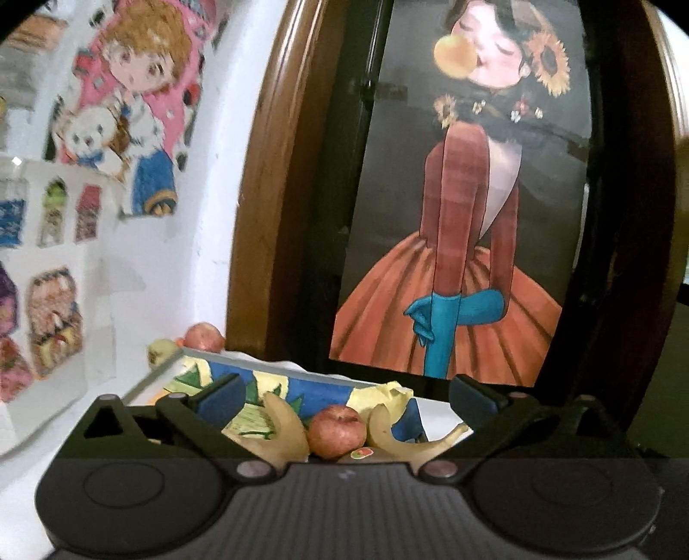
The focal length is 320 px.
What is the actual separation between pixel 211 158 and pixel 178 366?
1.145ft

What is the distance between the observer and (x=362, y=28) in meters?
0.588

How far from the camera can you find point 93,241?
27.1cm

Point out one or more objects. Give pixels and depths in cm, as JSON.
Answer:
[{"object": "apple", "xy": [338, 435], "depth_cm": 31.0}]

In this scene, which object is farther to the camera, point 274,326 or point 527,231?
point 527,231

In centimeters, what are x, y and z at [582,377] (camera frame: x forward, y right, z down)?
(73.1, 69.7, 23.2)

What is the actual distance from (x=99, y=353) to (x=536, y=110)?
1.020 metres

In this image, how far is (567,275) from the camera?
0.707 m

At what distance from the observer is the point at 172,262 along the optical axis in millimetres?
448

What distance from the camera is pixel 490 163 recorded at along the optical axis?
2.154ft

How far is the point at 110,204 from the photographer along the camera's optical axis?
0.927ft

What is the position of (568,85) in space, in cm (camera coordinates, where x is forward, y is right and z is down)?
(57.9, 62.6, -59.9)

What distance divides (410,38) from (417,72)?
11.0 centimetres

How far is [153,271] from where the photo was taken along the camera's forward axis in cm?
40.2

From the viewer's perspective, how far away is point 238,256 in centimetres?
52.0

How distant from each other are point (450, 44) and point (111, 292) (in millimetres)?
886

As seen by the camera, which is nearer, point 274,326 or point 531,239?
point 274,326

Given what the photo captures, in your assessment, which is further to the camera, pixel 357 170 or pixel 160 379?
pixel 357 170
